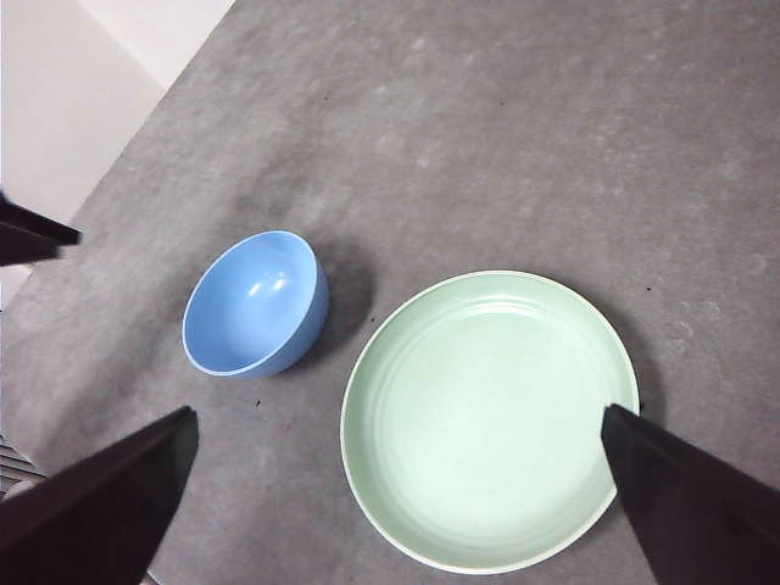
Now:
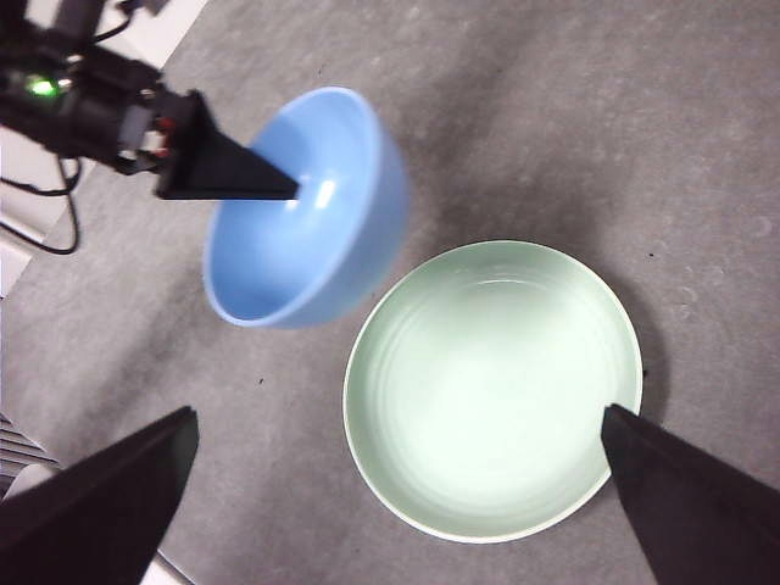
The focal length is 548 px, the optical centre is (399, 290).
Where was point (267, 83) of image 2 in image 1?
[273, 107]
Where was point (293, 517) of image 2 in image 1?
[286, 542]
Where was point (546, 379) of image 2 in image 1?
[543, 410]
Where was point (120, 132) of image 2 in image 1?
moved
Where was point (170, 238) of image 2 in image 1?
[171, 256]
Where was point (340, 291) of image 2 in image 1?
moved
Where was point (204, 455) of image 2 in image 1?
[197, 476]
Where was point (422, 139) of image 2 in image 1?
[424, 168]
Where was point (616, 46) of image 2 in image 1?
[616, 84]
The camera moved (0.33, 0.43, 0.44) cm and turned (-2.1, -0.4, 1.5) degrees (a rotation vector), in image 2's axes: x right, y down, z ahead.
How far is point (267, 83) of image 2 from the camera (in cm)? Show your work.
Same point in image 1: (273, 107)
Lens distortion: small
Without the rotation = (273, 107) rotated by (2.1, 0.4, -1.5) degrees = (270, 88)
Shift in y = 88 - 83 = 5 px, too small to triangulate
Depth ~ 67.5 cm
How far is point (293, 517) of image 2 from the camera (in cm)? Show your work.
Same point in image 1: (286, 542)
Lens distortion: small
Without the rotation = (286, 542) rotated by (2.1, 0.4, -1.5) degrees = (298, 520)
Shift in x = 298 - 293 = 5 px, too small to triangulate
Depth ~ 39.5 cm
